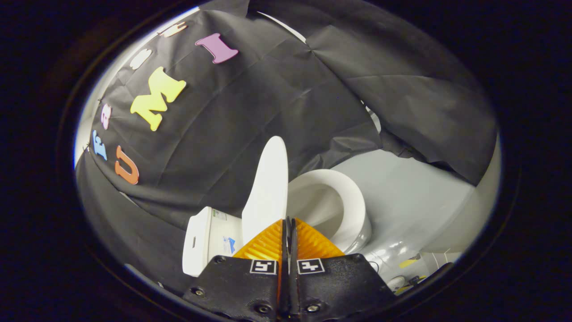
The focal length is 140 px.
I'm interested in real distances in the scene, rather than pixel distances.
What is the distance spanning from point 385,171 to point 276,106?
31.86 inches

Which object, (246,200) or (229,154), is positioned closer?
(229,154)

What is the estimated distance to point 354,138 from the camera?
980mm

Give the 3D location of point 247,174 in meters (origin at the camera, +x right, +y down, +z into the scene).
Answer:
(-0.320, 0.099, 1.046)

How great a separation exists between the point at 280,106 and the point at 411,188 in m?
0.94

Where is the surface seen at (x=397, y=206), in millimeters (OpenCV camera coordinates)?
(516, 240, 510)

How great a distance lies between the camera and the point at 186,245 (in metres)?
0.36

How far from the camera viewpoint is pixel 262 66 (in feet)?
2.12

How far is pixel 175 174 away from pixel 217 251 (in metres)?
0.78

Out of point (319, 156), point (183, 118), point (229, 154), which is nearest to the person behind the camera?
point (183, 118)

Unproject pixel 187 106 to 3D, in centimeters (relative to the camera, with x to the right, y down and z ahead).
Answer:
(-60.3, -38.2, 61.2)

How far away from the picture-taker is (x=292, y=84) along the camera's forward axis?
76.5 centimetres

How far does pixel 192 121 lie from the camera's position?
0.69 m

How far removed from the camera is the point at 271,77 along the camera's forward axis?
713 mm

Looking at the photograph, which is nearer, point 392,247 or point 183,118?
point 392,247

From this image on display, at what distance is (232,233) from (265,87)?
89.0cm

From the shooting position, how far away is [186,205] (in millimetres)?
952

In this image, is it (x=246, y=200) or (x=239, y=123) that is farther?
(x=246, y=200)

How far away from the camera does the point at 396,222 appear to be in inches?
18.02

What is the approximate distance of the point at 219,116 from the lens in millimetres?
747

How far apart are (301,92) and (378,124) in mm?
687

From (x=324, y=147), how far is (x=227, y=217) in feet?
2.80

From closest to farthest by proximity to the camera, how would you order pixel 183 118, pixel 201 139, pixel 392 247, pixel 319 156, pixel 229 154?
1. pixel 392 247
2. pixel 183 118
3. pixel 201 139
4. pixel 229 154
5. pixel 319 156
